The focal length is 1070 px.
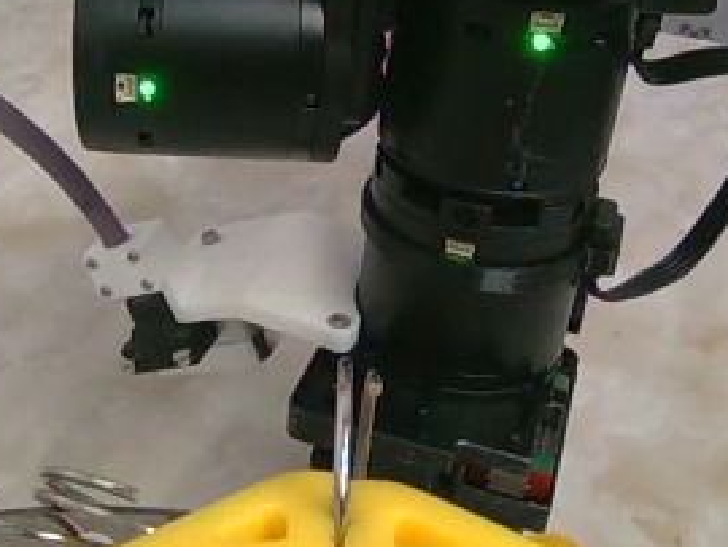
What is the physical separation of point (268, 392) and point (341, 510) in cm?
33.6

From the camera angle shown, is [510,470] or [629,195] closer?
[510,470]

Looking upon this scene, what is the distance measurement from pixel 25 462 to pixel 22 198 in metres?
0.176

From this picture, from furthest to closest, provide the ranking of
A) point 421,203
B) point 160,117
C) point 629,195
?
point 629,195
point 421,203
point 160,117

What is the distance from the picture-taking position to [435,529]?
8.4 centimetres

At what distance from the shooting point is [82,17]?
215 mm

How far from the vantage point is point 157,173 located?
542mm

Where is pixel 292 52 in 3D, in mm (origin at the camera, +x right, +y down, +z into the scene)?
(-15, -46, 218)

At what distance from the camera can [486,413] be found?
0.269 metres

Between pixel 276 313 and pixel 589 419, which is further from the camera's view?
pixel 589 419

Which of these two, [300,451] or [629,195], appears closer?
[300,451]

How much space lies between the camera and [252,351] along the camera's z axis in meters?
0.314

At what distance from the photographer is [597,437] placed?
1.309ft

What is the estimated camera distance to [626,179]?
529mm

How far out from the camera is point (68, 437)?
0.403 m

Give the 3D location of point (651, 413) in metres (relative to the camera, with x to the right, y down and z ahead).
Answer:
(0.107, 0.051, 0.407)

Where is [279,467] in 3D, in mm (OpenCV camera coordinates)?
(-31, 68, 390)

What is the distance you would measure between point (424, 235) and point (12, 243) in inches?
12.07

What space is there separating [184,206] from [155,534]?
17.56 inches

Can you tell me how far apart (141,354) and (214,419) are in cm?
10.4

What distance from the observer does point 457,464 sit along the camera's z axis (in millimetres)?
261

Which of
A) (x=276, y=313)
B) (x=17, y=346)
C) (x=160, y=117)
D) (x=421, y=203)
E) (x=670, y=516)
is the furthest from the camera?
(x=17, y=346)

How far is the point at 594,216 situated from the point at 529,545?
0.609 ft
